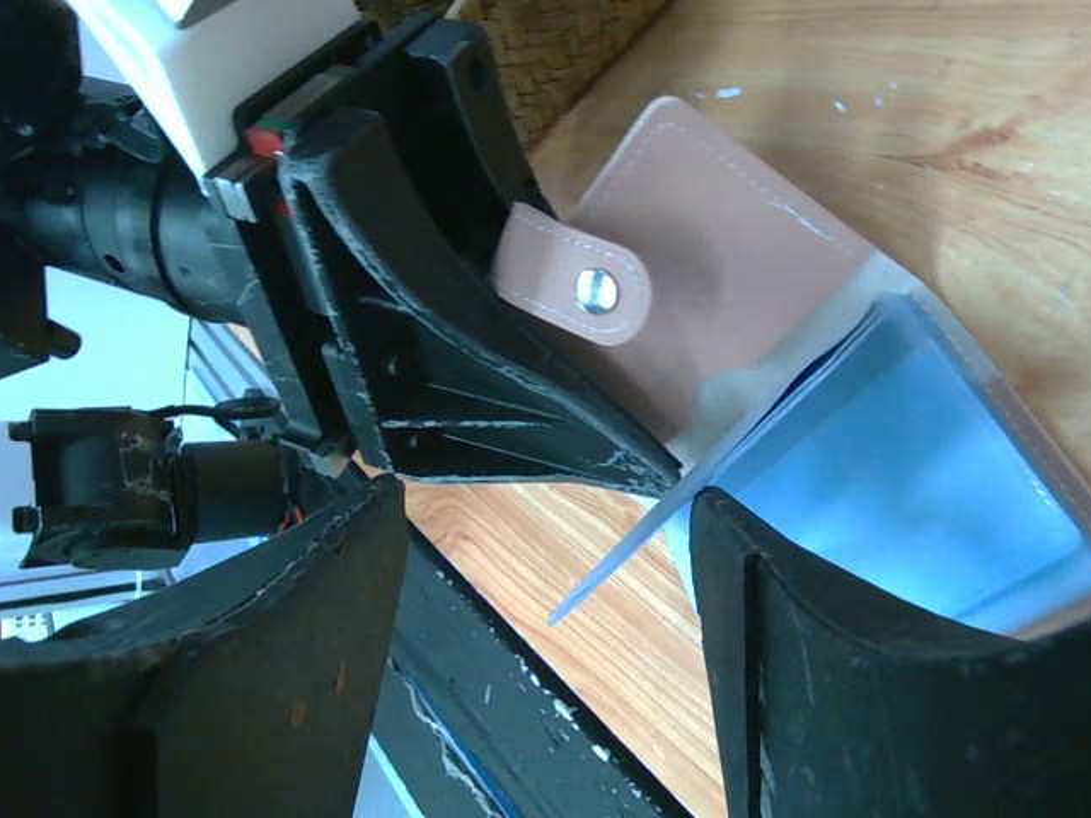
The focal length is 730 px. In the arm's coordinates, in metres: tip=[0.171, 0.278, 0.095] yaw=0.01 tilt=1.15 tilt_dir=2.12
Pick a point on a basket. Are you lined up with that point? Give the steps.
Basket: pixel (559, 38)
Spot straight below the gripper: (781, 473)
Gap right in the picture ≈ -0.057 m
Gap up in the picture ≈ 0.134 m
Picture right, in the arm's axes = (cos(yaw), sin(yaw)) = (cos(0.01), sin(0.01)) = (1.000, 0.010)
Picture up, in the arm's axes = (-sin(yaw), cos(yaw)) = (-0.010, 1.000)
Move = gap right * picture right + gap up * picture up = -0.057 * (1.000, 0.010) + 0.134 * (-0.010, 1.000) = (-0.058, 0.133) m
New position = tip + move = (0.171, 0.278) + (-0.058, 0.133) = (0.113, 0.411) m
Length of the move = sqrt((-0.058)^2 + 0.133^2) = 0.145 m
Lined up (within 0.02 m)? 0.145 >= 0.02, so no
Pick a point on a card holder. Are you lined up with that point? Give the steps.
Card holder: pixel (791, 362)
Spot straight below the gripper: (781, 473)
Gap right in the picture ≈ 0.007 m
Gap up in the picture ≈ 0.030 m
Picture right, in the arm's axes = (cos(yaw), sin(yaw)) = (cos(0.01), sin(0.01)) = (1.000, 0.010)
Picture up, in the arm's axes = (-sin(yaw), cos(yaw)) = (-0.010, 1.000)
Move = gap right * picture right + gap up * picture up = 0.007 * (1.000, 0.010) + 0.030 * (-0.010, 1.000) = (0.007, 0.030) m
New position = tip + move = (0.171, 0.278) + (0.007, 0.030) = (0.178, 0.308) m
Length of the move = sqrt(0.007^2 + 0.030^2) = 0.031 m
Lined up (within 0.02 m)? 0.031 >= 0.02, so no
